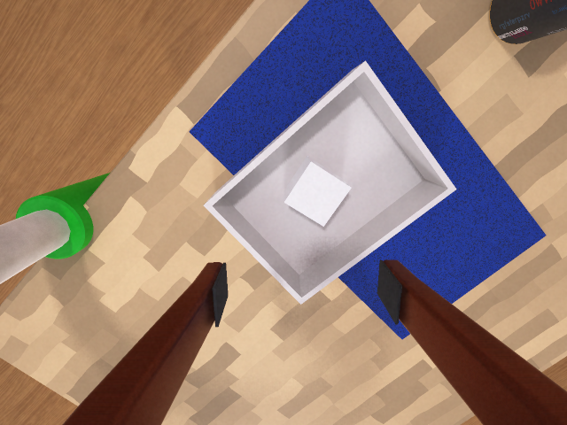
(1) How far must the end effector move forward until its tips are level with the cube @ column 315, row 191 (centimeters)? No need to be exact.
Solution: 19
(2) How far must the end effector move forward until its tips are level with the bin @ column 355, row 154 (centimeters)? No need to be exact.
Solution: 25
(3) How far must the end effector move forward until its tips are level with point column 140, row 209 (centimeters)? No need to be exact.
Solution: 26
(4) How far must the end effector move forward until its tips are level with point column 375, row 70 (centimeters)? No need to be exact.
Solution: 25
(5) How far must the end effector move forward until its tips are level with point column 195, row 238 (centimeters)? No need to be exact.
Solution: 26
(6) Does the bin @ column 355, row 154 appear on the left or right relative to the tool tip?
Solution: right
